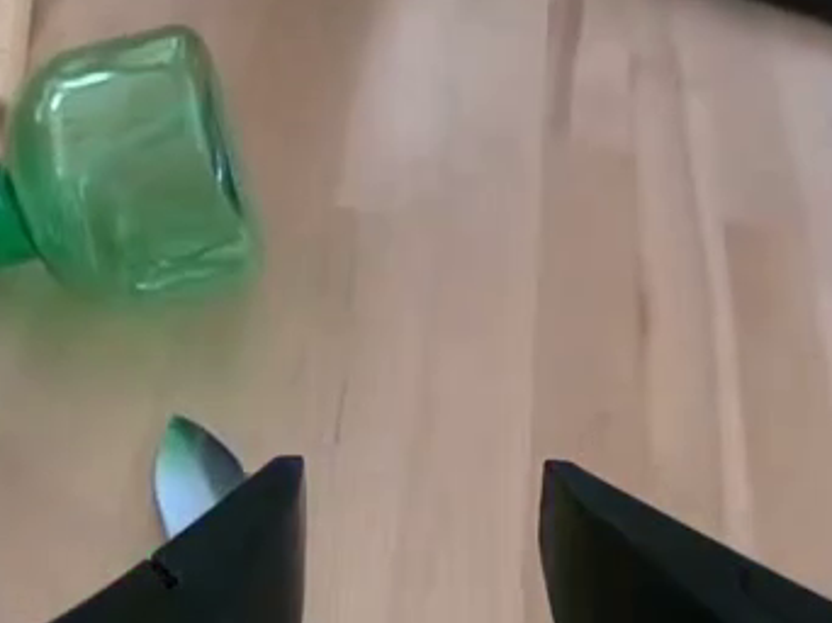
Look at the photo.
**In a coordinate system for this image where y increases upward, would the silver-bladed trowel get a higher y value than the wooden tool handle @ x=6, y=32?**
no

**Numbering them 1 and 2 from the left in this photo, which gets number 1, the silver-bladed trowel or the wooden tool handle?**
the wooden tool handle

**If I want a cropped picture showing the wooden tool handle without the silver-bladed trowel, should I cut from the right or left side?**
right

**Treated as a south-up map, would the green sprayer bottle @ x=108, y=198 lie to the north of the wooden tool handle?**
yes

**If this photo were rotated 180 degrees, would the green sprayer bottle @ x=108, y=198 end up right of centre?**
yes

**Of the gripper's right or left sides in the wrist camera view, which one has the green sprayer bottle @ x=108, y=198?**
left

